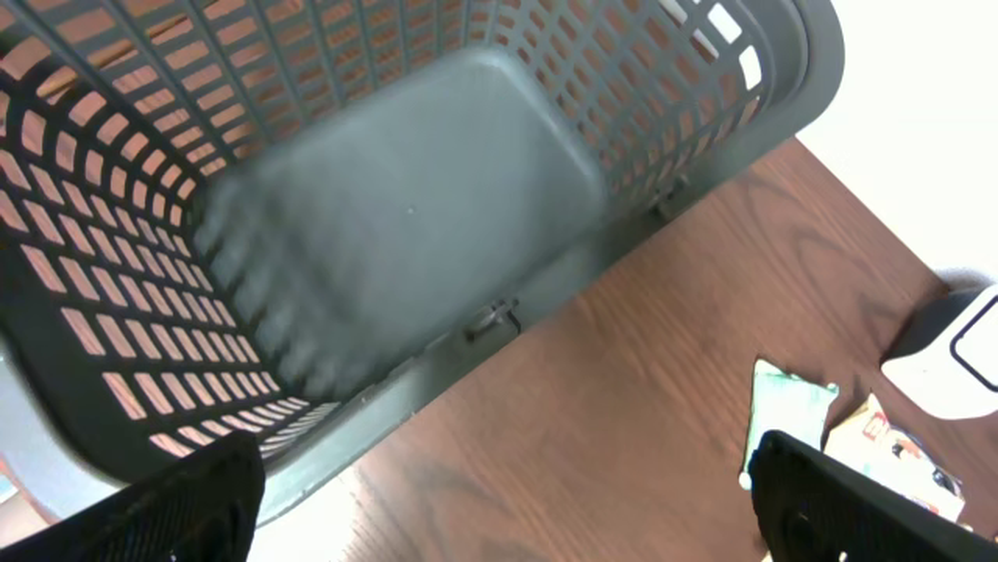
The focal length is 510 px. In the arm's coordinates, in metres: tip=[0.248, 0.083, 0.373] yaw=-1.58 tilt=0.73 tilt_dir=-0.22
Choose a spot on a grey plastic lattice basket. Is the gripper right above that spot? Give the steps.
Grey plastic lattice basket: pixel (272, 272)
Where the gripper would land: (423, 421)
Offset right in the picture ≈ -0.138 m
Offset up in the picture ≈ 0.125 m
Picture right, in the arm's axes = (cos(yaw), sin(yaw)) = (cos(-1.58), sin(-1.58)) = (-0.009, -1.000)
Picture up, in the arm's axes = (-sin(yaw), cos(yaw)) = (1.000, -0.009)
Move = offset right × picture right + offset up × picture up = -0.138 × (-0.009, -1.000) + 0.125 × (1.000, -0.009) = (0.126, 0.137) m
Target = tip + move = (0.248, 0.083) + (0.126, 0.137) = (0.374, 0.220) m
Distance to move = √(0.126² + 0.137²) = 0.186 m
Lined up (within 0.02 m)? 0.186 ≥ 0.02, so no
